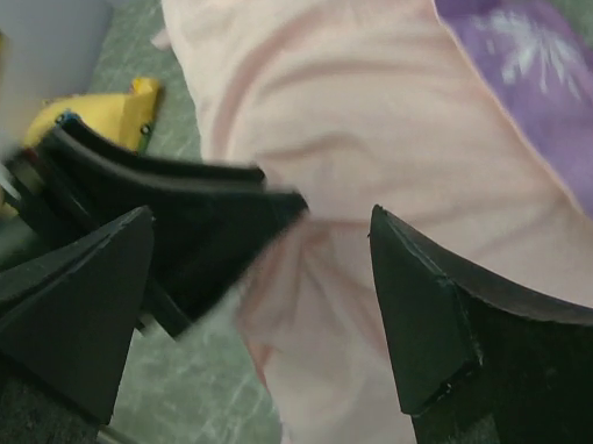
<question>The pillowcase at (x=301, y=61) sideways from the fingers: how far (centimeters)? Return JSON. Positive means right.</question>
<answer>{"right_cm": 2.1}</answer>
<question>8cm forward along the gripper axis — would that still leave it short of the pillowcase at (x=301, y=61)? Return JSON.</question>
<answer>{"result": true}</answer>
